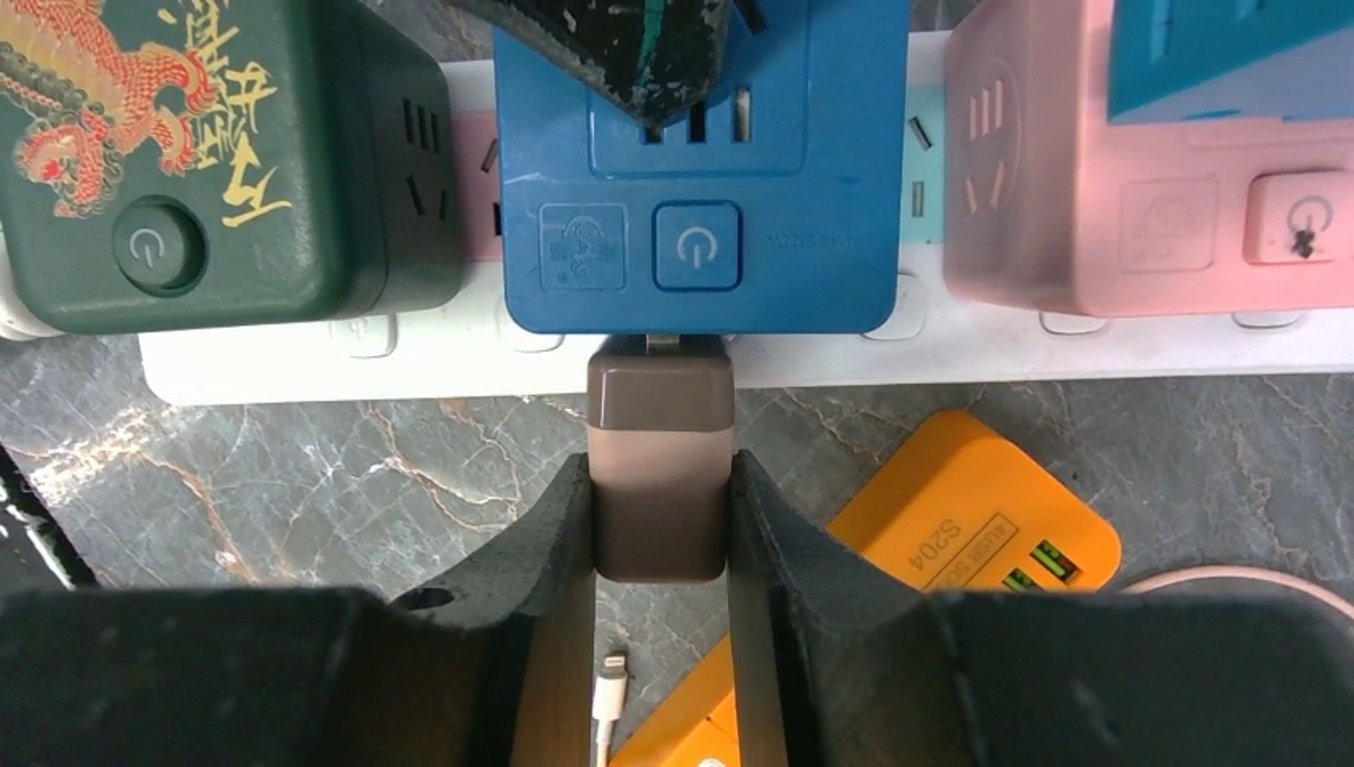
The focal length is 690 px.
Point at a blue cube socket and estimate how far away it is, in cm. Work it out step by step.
Location: (708, 224)
Endpoints: (501, 169), (900, 165)
Size in pixels = sqrt((900 - 501)^2 + (169 - 165)^2) = 399 px
Physical size ≈ 5.8 cm
Distance = focal length * physical size / size in pixels = 690 * 5.8 / 399 = 10.0 cm
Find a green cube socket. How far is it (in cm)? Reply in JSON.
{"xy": [227, 179], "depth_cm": 10.4}
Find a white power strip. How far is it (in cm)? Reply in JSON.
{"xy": [454, 350], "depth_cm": 16.7}
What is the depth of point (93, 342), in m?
0.206
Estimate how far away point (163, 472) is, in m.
0.211
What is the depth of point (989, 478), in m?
0.162
